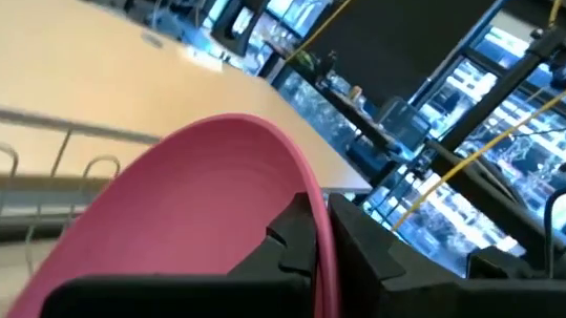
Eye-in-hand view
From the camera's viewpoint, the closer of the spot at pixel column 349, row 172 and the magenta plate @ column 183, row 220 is the magenta plate @ column 183, row 220.
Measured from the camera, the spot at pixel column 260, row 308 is 3.5 centimetres away.
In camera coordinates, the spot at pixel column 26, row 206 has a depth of 35.5 centimetres.
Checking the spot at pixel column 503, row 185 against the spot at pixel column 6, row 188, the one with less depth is the spot at pixel column 6, row 188.
